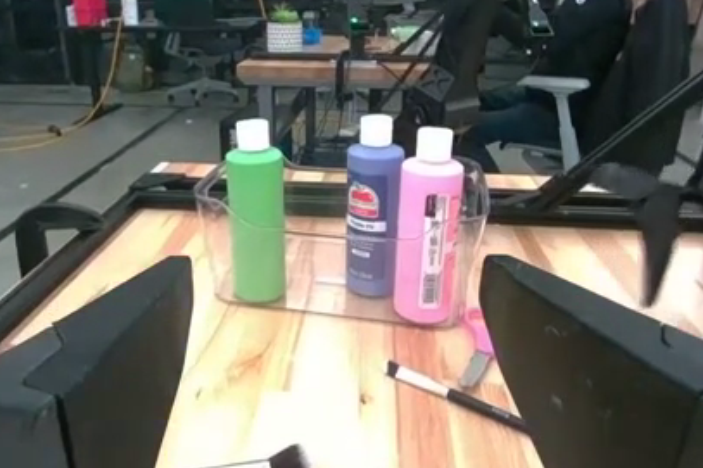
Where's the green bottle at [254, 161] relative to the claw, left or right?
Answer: left
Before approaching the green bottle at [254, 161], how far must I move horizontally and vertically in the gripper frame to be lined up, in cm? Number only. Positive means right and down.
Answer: (-4.5, 8.6)
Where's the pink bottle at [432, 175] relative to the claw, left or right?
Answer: right
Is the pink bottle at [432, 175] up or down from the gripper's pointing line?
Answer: down
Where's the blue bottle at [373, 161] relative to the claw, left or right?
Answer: right
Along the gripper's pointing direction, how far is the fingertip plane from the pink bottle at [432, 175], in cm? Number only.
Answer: 31.5
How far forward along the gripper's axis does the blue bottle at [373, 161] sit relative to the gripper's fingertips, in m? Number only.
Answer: 0.348
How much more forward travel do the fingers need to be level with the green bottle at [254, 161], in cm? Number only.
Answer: 34.5
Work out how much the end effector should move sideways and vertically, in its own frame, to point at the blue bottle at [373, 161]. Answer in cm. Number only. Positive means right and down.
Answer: (5.3, 8.7)
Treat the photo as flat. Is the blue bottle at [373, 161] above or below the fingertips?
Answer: above
